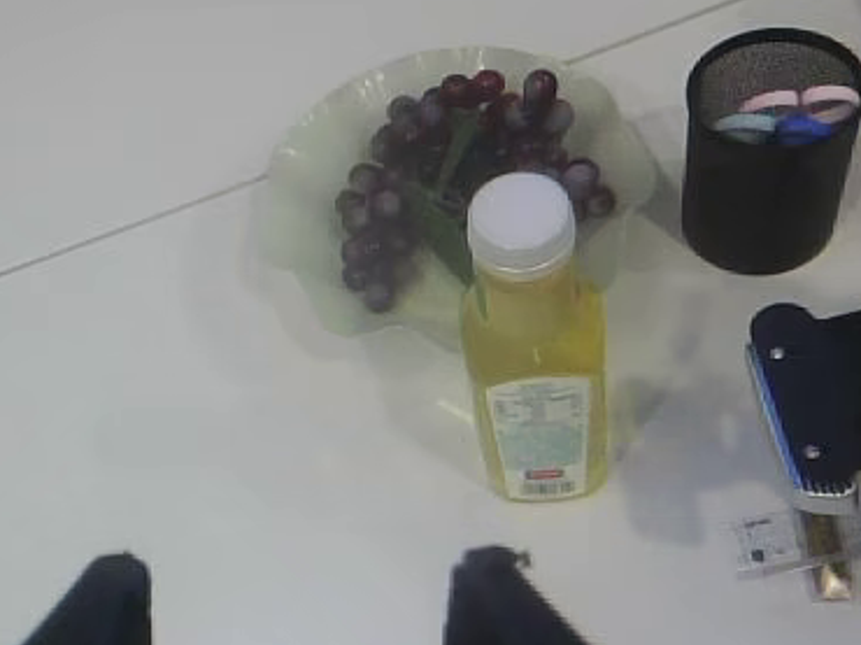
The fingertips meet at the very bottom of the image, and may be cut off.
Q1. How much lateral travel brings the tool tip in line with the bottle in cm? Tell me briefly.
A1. 9.9 cm to the right, approximately.

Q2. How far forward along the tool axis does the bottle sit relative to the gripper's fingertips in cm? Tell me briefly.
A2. Estimated 32.8 cm.

